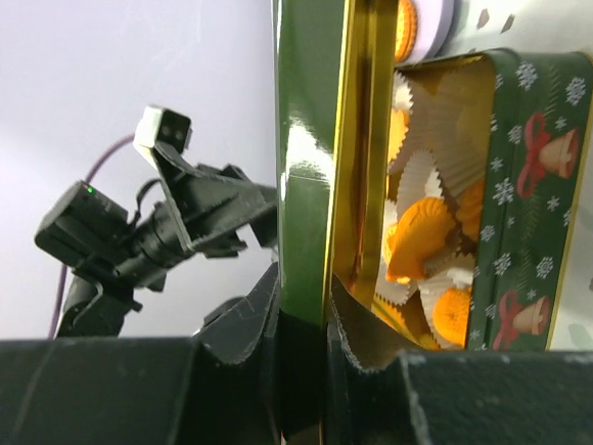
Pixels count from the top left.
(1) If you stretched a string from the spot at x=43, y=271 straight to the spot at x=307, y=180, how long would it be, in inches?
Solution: 29.9
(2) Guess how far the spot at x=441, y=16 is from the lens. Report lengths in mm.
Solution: 252
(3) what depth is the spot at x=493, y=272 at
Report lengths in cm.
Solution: 18.3
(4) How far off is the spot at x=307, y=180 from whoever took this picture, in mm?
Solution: 86
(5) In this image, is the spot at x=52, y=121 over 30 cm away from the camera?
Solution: Yes
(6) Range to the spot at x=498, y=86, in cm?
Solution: 15.6
